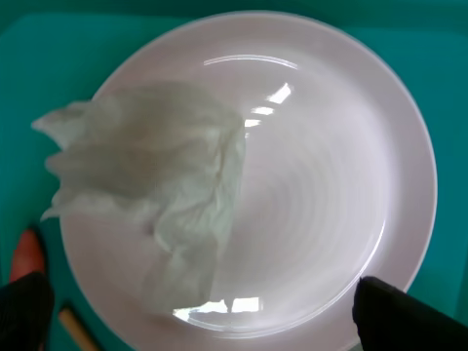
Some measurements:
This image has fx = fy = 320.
Which side edge of the image, left or right, would the white napkin at (150, 140) reach first if pushed sideways along the shortest route out?
1: right 2: left
2
If only the left half of the picture were kept, would the part of the white napkin at (150, 140) be cropped out?
1: yes 2: no
2
